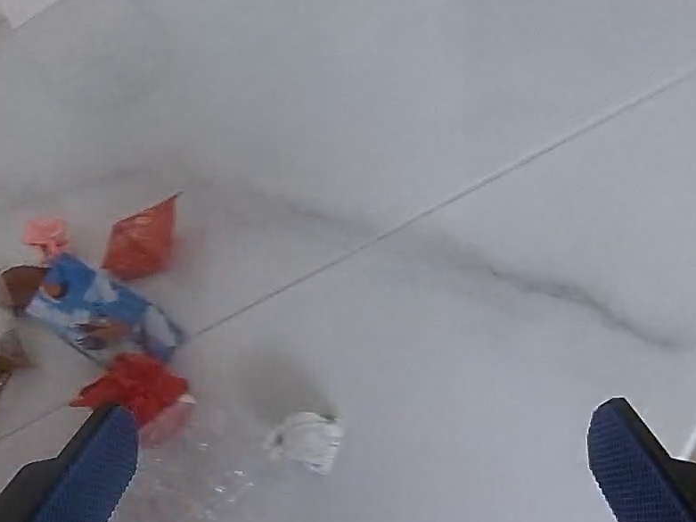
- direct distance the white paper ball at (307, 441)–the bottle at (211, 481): 0.074m.
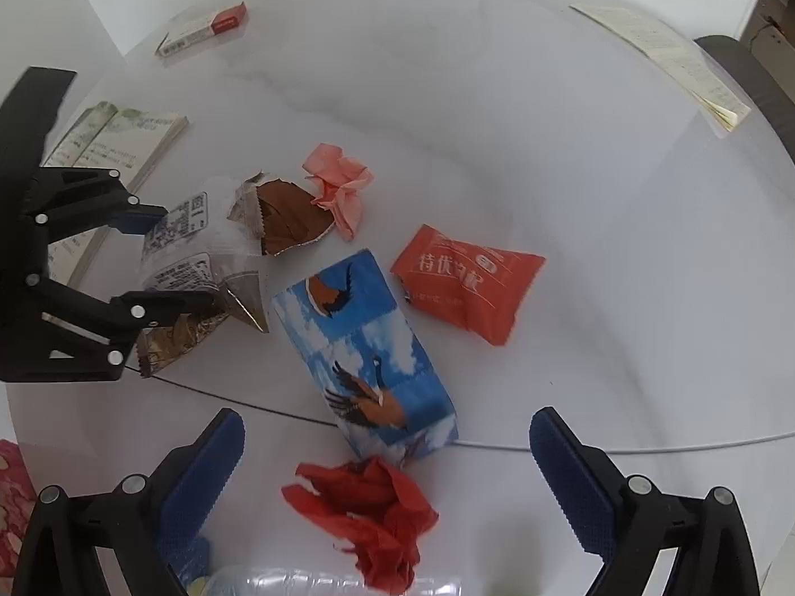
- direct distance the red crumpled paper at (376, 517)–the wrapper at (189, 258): 0.154m.
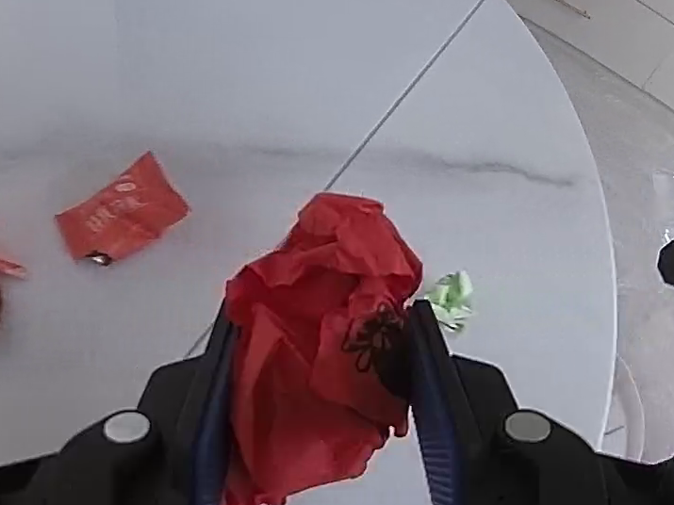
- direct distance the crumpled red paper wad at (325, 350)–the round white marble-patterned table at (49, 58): 0.399m.
